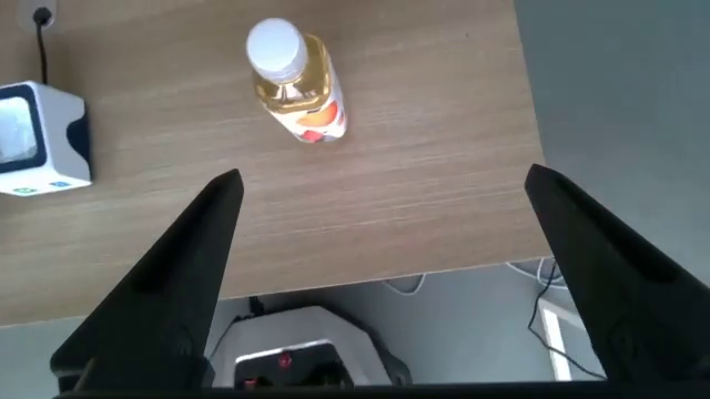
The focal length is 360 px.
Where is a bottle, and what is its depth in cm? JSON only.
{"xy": [296, 87], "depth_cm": 26.9}
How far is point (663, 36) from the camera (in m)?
1.09
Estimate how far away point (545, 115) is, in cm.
109.0
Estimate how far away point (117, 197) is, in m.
0.43
